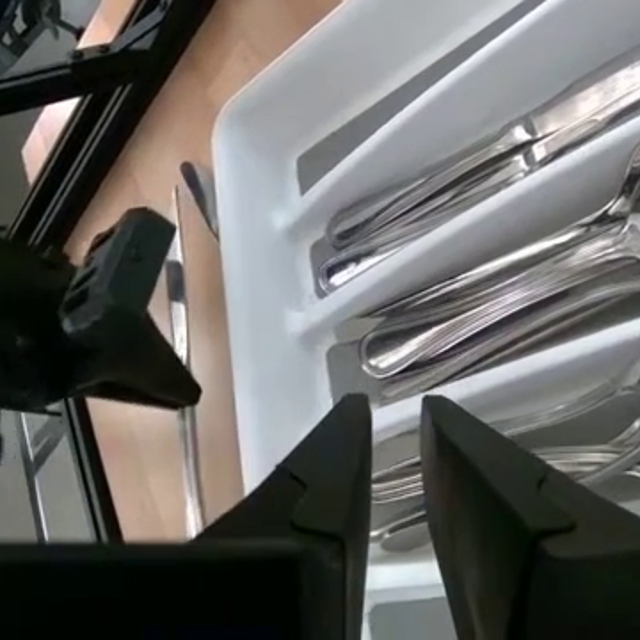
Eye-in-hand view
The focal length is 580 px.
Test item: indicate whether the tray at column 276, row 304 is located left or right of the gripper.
Left
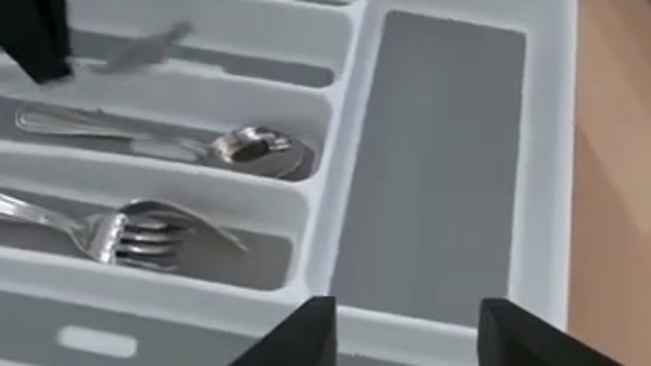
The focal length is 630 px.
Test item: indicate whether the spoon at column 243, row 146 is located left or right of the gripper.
Left
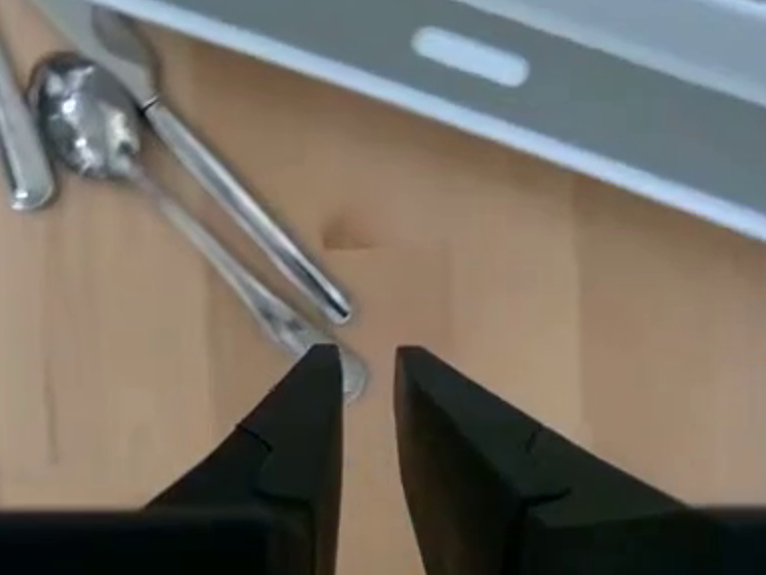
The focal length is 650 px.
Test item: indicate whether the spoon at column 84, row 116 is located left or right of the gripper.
Left
